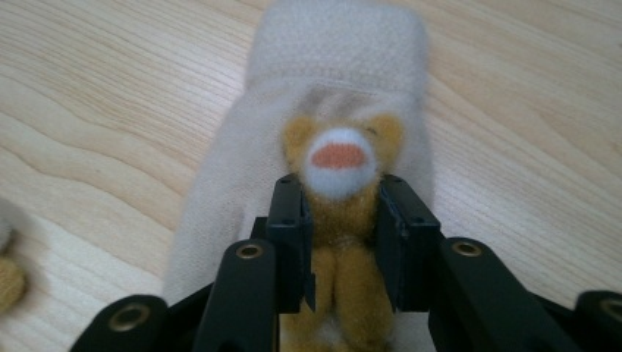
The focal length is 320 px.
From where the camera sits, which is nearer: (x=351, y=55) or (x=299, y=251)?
(x=299, y=251)

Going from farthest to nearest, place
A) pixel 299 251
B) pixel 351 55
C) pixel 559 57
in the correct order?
1. pixel 559 57
2. pixel 351 55
3. pixel 299 251

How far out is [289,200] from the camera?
0.275ft

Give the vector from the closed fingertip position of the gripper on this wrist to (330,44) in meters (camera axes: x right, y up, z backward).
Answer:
(-0.001, 0.059, -0.010)

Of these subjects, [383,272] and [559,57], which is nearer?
[383,272]

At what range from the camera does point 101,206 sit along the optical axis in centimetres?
12.6

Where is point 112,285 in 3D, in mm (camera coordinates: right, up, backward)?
(-73, -40, -116)

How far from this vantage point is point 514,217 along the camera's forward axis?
0.412ft

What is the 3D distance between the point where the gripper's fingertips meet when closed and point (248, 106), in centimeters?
4.8

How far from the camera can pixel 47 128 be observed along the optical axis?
0.449 ft

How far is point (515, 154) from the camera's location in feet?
0.440

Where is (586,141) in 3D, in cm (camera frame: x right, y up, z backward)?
(11.9, 1.5, -13.6)

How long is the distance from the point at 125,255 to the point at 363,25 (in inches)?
5.01

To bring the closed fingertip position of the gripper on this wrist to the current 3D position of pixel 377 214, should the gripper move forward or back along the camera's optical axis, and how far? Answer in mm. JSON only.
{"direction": "back", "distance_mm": 23}

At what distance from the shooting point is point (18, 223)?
123mm

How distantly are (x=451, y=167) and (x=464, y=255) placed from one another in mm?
73

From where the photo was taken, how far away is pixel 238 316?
0.052 meters

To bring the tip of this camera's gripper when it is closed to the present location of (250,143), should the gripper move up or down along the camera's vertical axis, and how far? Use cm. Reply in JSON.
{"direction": "up", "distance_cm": 2.0}

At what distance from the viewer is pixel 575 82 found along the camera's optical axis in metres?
0.146

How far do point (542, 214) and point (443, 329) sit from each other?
8.8 cm

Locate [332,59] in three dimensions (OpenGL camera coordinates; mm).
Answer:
(9, 45, -121)

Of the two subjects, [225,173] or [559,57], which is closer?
[225,173]

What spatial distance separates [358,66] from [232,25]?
0.074 m

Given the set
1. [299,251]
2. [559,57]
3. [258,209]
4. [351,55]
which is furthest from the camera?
[559,57]

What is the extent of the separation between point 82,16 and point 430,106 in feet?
0.574

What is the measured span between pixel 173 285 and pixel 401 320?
2.76 inches

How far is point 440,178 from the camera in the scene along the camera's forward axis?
0.427 feet
